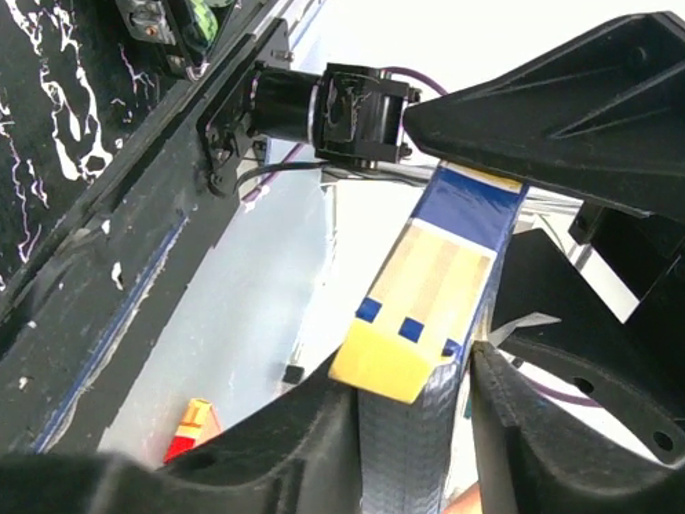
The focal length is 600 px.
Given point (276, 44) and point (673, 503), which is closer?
point (673, 503)

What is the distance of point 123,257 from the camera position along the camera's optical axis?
400 millimetres

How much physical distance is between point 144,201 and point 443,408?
0.35m

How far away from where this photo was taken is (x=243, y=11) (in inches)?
20.16

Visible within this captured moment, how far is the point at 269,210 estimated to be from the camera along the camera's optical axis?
2.229 ft

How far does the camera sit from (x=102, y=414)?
40.2 cm

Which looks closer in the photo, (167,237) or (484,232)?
(484,232)

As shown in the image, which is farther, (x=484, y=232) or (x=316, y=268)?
(x=316, y=268)

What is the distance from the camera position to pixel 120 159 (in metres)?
0.38

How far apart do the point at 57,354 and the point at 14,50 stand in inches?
6.34

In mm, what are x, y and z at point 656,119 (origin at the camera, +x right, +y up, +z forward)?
(86, 38, 153)

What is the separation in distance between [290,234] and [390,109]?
0.33 meters

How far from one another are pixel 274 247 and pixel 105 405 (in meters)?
0.35

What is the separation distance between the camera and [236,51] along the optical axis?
514mm

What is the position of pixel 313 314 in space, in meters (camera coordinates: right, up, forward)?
(-0.046, -0.100, 1.040)

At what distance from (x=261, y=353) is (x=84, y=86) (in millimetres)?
472

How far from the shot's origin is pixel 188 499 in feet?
0.15

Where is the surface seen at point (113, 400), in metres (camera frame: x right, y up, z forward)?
(-0.149, -0.095, 0.414)

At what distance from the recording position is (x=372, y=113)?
494 mm

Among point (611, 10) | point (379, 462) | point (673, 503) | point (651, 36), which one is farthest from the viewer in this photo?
point (611, 10)

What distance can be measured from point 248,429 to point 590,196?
0.334 feet

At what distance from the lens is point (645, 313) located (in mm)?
197

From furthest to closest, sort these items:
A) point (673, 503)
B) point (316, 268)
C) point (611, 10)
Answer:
point (316, 268), point (611, 10), point (673, 503)
